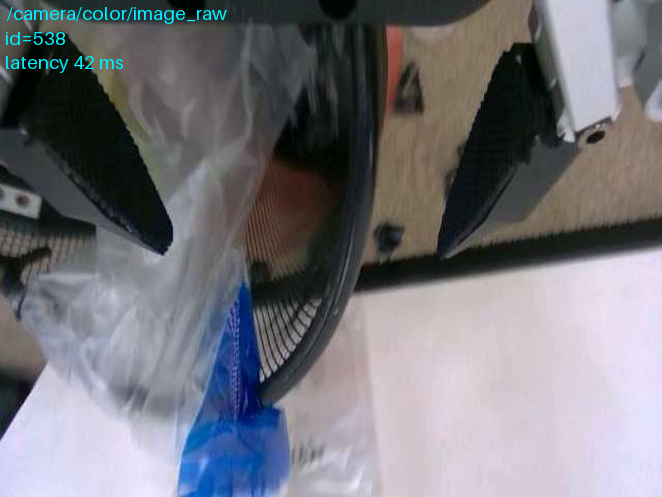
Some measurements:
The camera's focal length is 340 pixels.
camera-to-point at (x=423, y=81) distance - 454 mm
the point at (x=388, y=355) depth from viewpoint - 501 mm
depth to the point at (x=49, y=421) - 573 mm
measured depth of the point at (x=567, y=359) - 440 mm
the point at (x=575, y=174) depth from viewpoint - 508 mm
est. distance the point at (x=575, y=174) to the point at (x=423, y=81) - 268 mm
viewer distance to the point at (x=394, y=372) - 482 mm
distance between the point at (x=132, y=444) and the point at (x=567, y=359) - 624 mm
